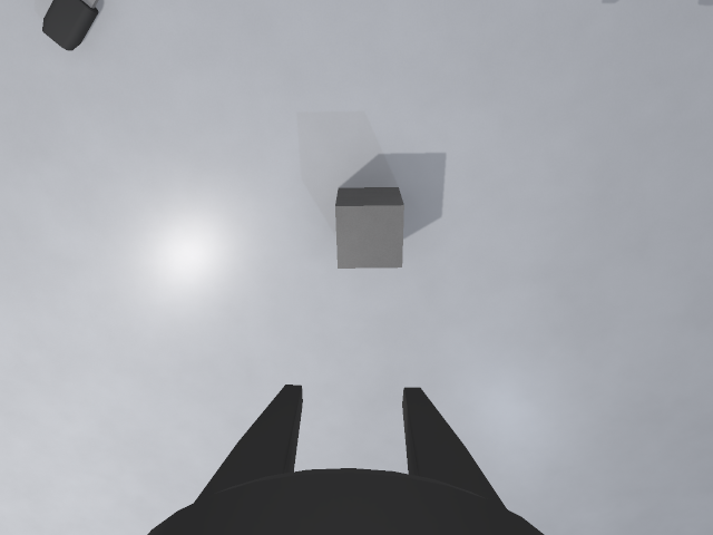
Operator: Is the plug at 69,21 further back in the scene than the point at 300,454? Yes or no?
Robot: No.
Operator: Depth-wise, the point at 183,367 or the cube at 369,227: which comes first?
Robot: cube at 369,227
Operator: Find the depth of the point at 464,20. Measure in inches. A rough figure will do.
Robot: 9
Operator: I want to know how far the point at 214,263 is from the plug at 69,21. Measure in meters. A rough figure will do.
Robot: 0.15
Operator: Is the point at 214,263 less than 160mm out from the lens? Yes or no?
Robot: No.
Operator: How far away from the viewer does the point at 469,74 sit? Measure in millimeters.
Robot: 242
